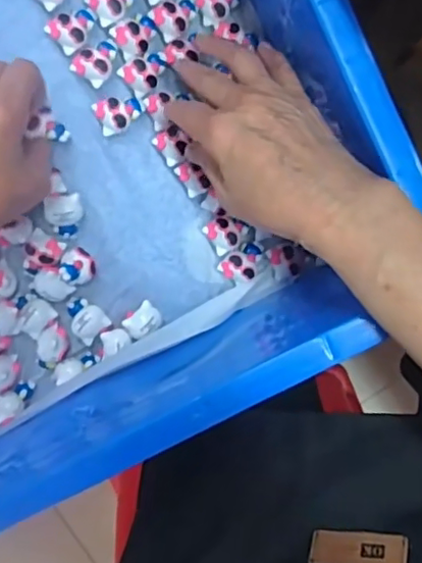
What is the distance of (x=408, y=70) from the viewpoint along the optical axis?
0.856m

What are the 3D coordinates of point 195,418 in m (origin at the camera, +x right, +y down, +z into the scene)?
(-0.008, 0.072, 0.336)

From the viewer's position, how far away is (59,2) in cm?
41.8

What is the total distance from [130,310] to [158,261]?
0.135ft

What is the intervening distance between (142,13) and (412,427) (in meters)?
0.337

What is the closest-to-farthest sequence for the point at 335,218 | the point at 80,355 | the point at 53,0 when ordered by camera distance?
1. the point at 335,218
2. the point at 53,0
3. the point at 80,355

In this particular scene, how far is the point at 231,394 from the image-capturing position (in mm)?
336

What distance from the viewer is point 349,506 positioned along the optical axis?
0.397 m

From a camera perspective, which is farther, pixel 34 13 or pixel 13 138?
pixel 34 13

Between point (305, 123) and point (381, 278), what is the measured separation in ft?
0.321

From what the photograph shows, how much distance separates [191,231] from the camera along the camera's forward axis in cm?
45.9

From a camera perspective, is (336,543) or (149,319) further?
(149,319)

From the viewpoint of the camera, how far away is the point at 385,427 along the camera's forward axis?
0.396 metres

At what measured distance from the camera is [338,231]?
0.978 feet

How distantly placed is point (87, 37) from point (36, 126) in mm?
73

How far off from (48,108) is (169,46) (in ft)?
0.315

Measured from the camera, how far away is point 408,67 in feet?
2.801

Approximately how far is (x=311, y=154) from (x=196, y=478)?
10.60 inches

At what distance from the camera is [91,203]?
457mm

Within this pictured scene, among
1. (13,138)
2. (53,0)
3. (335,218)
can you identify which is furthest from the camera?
(53,0)

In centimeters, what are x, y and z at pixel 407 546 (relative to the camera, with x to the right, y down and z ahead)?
(11.5, 15.4, 36.7)

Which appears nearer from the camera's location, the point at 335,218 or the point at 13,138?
the point at 335,218

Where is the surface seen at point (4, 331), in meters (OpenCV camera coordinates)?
(-0.142, 0.034, 0.443)
